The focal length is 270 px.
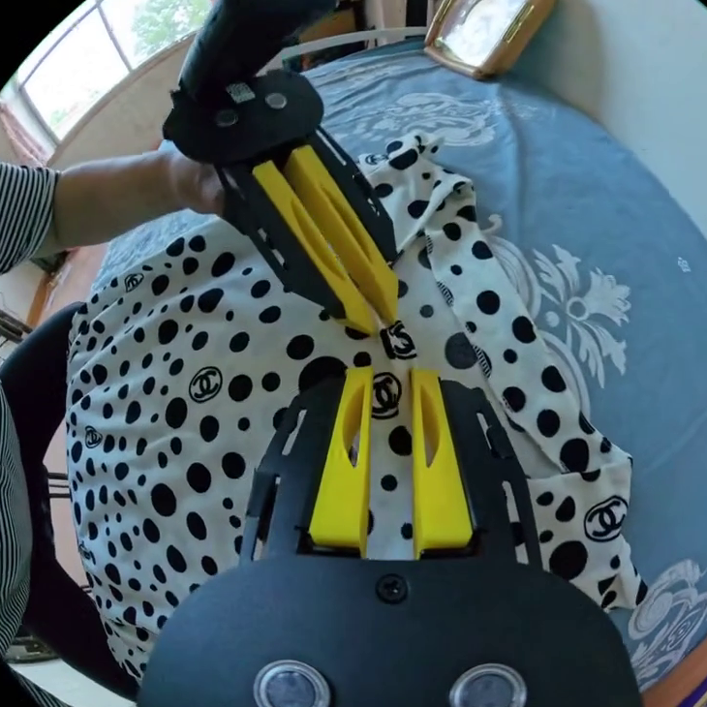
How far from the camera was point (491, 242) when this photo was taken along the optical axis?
0.238 m

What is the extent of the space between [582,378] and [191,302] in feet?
1.353

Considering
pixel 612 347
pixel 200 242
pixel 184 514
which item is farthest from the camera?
pixel 200 242

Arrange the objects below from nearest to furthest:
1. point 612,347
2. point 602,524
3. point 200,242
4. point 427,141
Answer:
1. point 602,524
2. point 612,347
3. point 427,141
4. point 200,242

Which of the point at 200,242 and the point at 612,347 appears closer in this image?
the point at 612,347

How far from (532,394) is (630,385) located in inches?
4.32

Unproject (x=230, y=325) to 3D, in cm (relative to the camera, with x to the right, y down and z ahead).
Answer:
(-12.7, -3.0, 26.9)

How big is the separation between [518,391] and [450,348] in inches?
2.59

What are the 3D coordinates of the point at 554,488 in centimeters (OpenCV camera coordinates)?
(13.9, 9.3, 14.0)

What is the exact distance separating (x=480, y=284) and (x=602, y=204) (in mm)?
246

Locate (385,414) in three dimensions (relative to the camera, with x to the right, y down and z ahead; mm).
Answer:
(24, 46, 201)

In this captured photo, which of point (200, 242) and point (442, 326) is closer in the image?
point (442, 326)

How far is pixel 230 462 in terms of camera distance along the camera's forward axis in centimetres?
21.5

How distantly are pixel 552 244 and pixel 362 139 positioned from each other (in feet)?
1.068

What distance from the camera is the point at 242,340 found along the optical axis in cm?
25.8

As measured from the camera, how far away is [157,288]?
32.5cm

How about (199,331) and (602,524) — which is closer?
(602,524)

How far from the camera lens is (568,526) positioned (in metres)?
0.126

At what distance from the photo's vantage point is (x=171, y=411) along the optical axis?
249mm

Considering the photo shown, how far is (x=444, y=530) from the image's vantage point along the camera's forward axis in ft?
0.180

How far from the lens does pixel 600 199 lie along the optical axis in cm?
23.0

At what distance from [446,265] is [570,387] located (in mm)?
156

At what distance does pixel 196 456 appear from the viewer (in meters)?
0.223
